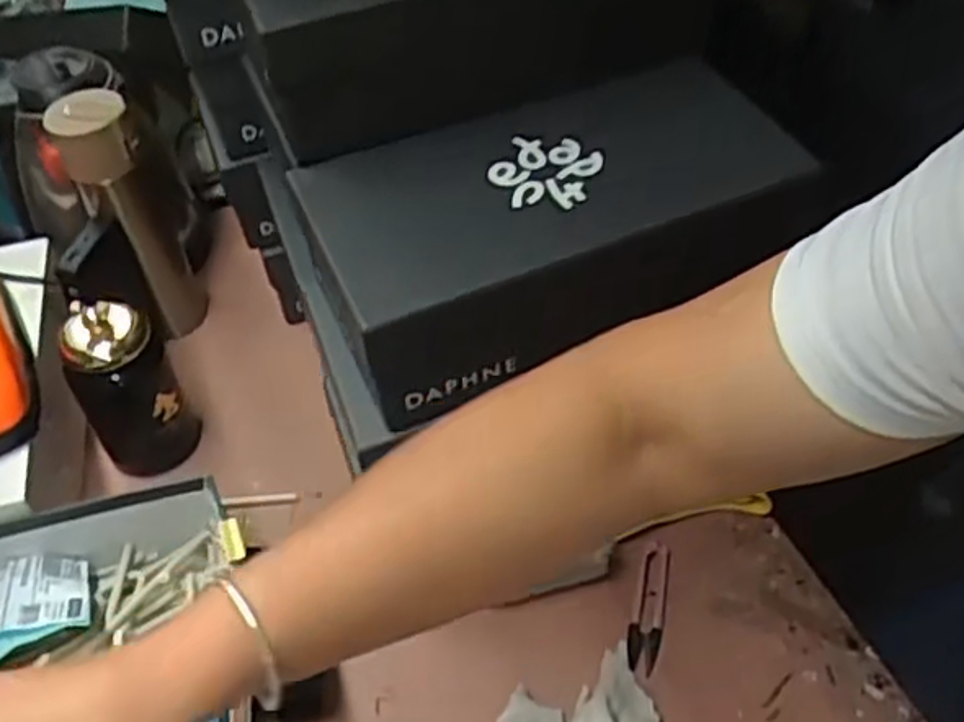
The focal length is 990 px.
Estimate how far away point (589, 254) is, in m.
0.60
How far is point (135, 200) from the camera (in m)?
0.86
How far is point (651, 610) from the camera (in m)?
0.71
